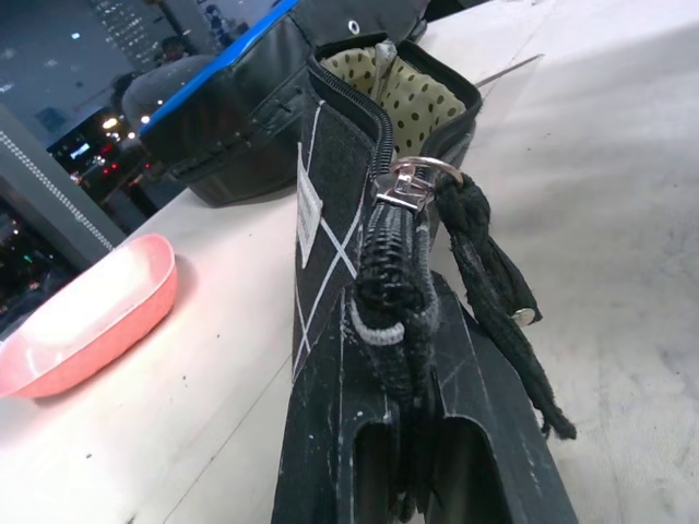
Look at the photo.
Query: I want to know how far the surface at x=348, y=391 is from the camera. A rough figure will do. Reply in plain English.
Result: 6 centimeters or so.
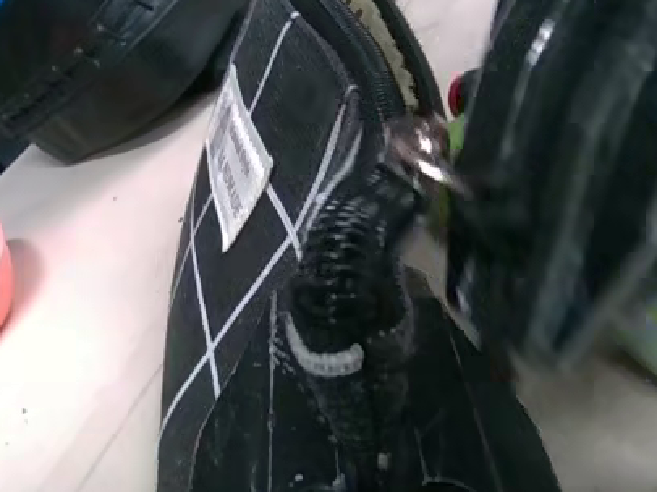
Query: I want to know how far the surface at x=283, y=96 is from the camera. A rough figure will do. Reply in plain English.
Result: 13 centimeters or so.
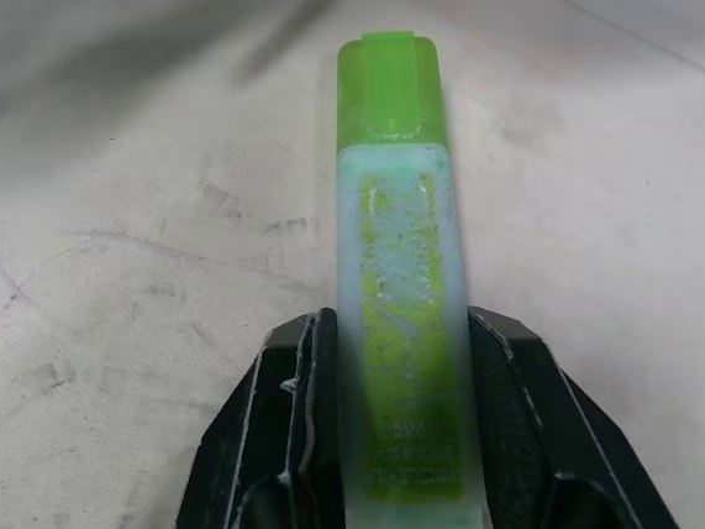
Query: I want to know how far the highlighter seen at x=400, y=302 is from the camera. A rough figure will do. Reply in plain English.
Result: 9 centimeters or so.
